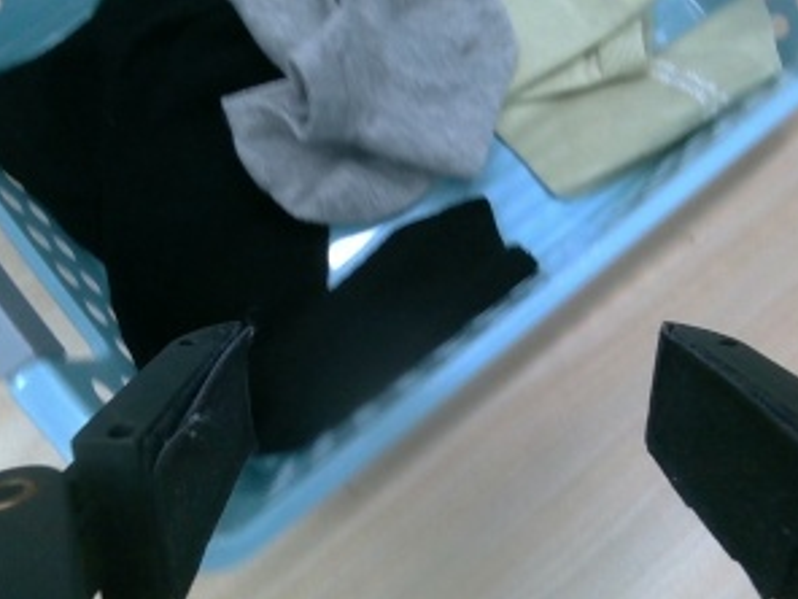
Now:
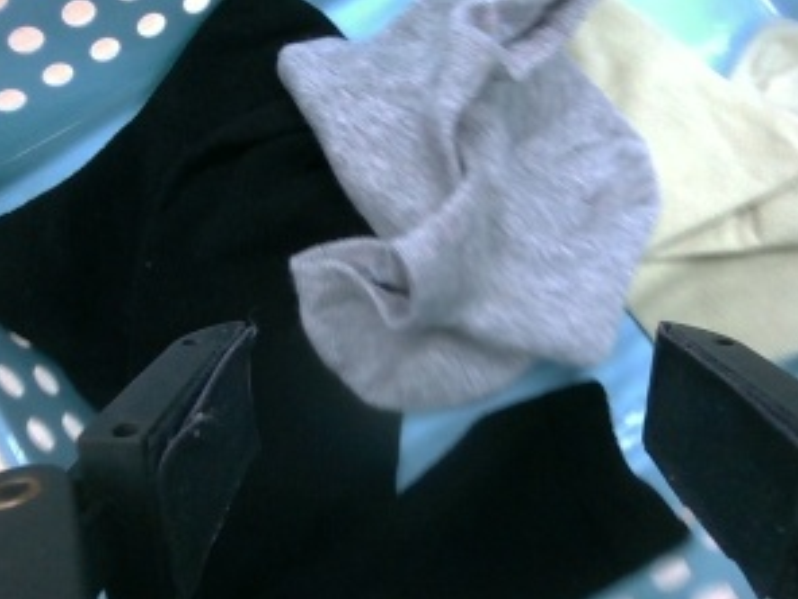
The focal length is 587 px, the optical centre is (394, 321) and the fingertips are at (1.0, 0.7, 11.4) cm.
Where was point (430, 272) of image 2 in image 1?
[319, 75]
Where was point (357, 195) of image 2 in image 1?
[268, 46]
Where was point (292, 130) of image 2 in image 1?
[217, 9]
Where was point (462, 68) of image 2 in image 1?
out of view
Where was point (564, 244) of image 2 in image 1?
[437, 77]
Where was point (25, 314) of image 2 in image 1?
[18, 158]
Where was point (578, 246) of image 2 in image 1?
[449, 80]
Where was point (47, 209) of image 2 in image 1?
[24, 82]
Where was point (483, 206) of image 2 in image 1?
[361, 35]
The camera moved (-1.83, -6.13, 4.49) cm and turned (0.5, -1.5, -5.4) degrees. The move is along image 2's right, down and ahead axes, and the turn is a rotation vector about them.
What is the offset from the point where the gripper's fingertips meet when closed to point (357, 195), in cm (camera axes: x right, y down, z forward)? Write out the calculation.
Same point in image 1: (268, 46)
Lens distortion: small
Corrected for the turn = (268, 46) rotated by (-0.5, 1.5, 5.4) degrees = (310, 44)
Disparity in y = 44 - 195 = -151 px
Pixels from centre = 44 - 321 = -277 px
Depth = (focal length × move down - pixels from centre × move ahead) / disparity = (587 × (-6.13) - (-277) × 4.49) / (-151) = (-3598.31 - (-1243.73)) / (-151) = -2354.58 / (-151) = 15.6 cm
Right of the camera = (x - centre x) × depth / focal length = (357 - 394) × 15.6 / 587 = -1.0 cm
Down from the camera = (y - centre y) × depth / focal length = (195 - 321) × 15.6 / 587 = -3.3 cm
Offset = (right, down, depth) - fingertips = (-1.0, -3.3, 15.6) - (1.0, 0.7, 11.4) = (-2.0, -4.0, 4.2) cm
Between the fingers? no
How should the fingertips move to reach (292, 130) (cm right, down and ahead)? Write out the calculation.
Same point in image 1: (217, 9)
Lens distortion: small
Corrected for the turn = (217, 9) rotated by (-0.5, 1.5, 5.4) degrees = (264, 3)
Disparity in y = 3 - 130 = -127 px
Pixels from centre = 3 - 321 = -318 px
Depth = (focal length × move down - pixels from centre × move ahead) / disparity = (587 × (-6.13) - (-318) × 4.49) / (-127) = (-3598.31 - (-1427.82)) / (-127) = -2170.49 / (-127) = 17.1 cm
Right of the camera = (x - centre x) × depth / focal length = (292 - 394) × 17.1 / 587 = -3.0 cm
Down from the camera = (y - centre y) × depth / focal length = (130 - 321) × 17.1 / 587 = -5.6 cm
Offset = (right, down, depth) - fingertips = (-3.0, -5.6, 17.1) - (1.0, 0.7, 11.4) = (-4.0, -6.3, 5.7) cm
Between the fingers? no
